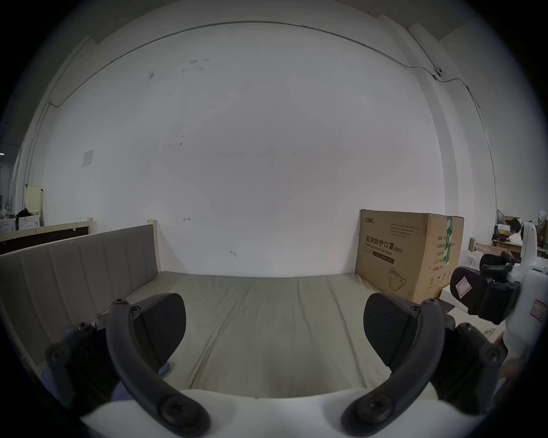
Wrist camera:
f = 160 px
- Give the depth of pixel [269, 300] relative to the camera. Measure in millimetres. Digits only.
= 784
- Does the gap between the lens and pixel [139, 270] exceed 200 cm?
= No.
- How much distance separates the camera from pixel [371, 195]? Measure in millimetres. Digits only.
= 1128
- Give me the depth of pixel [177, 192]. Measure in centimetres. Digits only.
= 101.2
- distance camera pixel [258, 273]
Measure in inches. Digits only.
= 43.3
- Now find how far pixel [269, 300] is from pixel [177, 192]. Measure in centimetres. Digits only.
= 93.7
